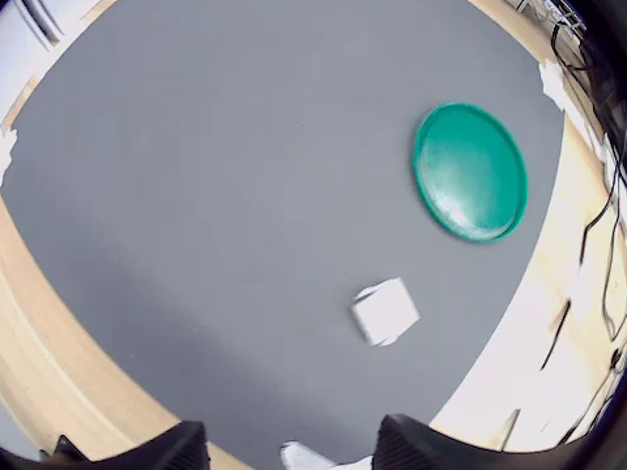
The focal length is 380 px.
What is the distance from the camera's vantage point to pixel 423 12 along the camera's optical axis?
21.5cm

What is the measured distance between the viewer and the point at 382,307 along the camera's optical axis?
0.567 feet

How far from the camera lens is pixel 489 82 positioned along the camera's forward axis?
20.9 centimetres

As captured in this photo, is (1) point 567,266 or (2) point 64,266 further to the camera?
(1) point 567,266

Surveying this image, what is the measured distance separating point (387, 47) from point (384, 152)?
7.9 centimetres

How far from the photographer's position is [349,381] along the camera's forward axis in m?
0.176

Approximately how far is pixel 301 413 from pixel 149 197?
5.55 inches

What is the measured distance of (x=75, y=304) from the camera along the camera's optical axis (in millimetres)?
171

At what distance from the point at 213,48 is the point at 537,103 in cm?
25.0

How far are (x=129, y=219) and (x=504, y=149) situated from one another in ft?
0.758

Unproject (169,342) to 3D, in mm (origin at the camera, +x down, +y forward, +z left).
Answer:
(57, 173, 74)

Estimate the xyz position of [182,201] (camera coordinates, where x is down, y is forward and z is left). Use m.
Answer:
(-0.017, 0.184, 0.068)

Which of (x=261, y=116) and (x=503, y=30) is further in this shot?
(x=503, y=30)

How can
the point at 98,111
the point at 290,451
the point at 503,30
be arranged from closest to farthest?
1. the point at 290,451
2. the point at 98,111
3. the point at 503,30

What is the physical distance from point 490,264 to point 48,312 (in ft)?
0.901

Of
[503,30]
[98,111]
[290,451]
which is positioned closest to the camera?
[290,451]

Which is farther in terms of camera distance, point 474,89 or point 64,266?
point 474,89

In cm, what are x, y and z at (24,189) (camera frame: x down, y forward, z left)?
(-3.2, 17.8, 20.7)

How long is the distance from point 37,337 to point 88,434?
76 mm

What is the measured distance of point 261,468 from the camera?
0.165 m

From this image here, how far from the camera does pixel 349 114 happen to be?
0.196 meters

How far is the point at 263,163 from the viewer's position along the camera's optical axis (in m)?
0.189

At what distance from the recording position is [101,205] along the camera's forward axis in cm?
18.1
